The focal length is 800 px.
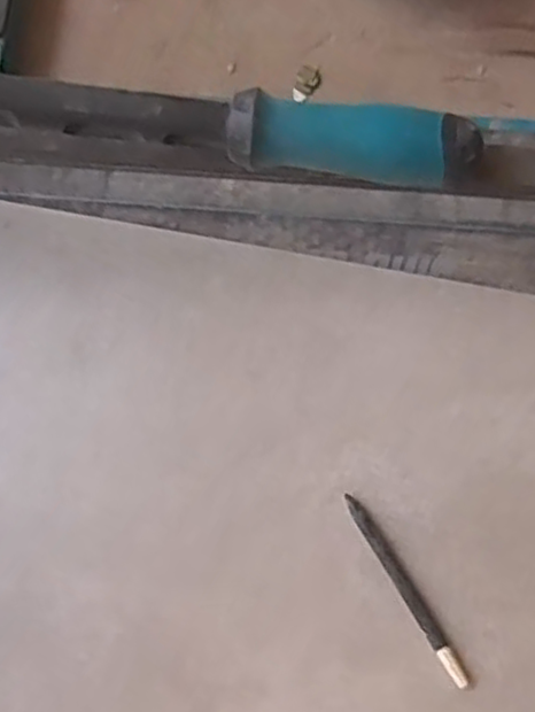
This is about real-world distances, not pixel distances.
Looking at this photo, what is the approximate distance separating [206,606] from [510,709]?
0.628 ft

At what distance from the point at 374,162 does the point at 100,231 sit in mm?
214

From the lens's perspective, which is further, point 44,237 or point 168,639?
point 44,237

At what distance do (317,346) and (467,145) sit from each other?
0.169m

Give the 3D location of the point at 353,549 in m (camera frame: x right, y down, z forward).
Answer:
(0.055, 0.120, 0.485)

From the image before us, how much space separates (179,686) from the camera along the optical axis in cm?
47.8

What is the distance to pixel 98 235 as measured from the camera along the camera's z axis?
1.779 feet

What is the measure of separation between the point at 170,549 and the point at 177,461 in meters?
0.054

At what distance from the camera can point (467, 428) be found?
0.492 metres

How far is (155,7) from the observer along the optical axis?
61.7 centimetres

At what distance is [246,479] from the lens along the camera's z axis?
0.502 meters

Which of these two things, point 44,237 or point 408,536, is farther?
point 44,237

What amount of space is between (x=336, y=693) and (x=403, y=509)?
0.115m

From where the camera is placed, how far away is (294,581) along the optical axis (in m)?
0.489

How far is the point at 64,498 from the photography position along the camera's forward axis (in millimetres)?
506

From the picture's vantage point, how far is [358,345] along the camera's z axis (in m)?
0.510

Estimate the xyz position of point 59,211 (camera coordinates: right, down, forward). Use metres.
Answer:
(-0.134, -0.094, 0.549)

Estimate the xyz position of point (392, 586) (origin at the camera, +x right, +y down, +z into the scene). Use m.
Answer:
(0.077, 0.140, 0.474)

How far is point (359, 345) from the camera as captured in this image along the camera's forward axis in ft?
1.671

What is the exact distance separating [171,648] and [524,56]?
0.480m
